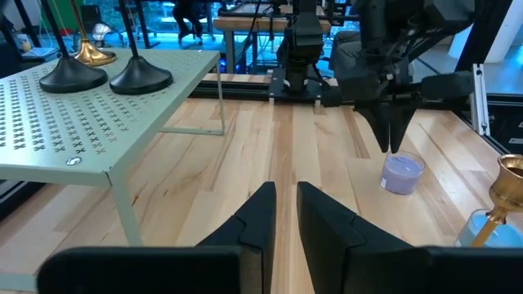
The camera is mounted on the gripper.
(1) How much distance separates the camera from the gold holder at [505, 192]?
Solution: It's 17.0 cm away.
(2) How far do I need to slide sideways to line up with the gold holder at [505, 192]?
Solution: That's 14.7 cm right.
